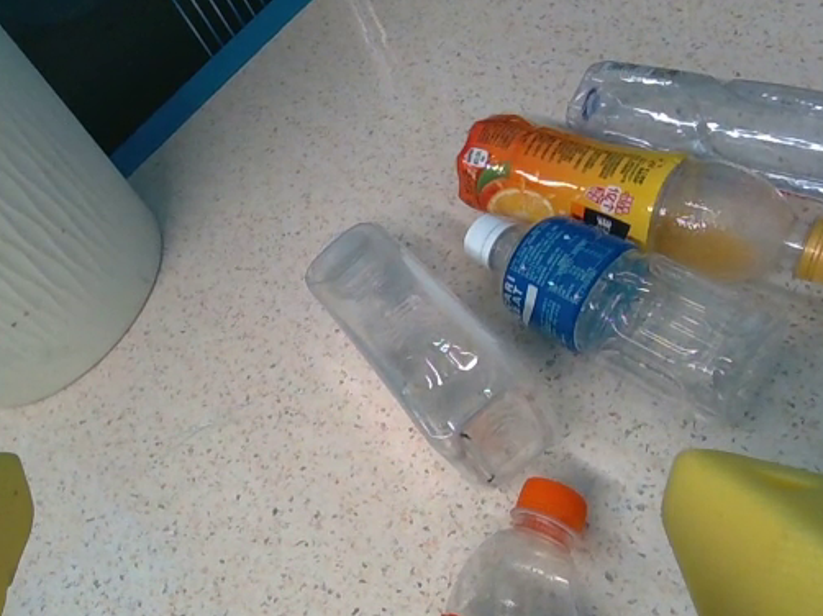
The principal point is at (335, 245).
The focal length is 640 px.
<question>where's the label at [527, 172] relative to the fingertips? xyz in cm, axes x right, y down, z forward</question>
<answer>(10.9, -7.7, 27.7)</answer>
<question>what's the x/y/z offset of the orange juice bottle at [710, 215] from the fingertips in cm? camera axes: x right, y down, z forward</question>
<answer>(18.5, -5.0, 22.3)</answer>
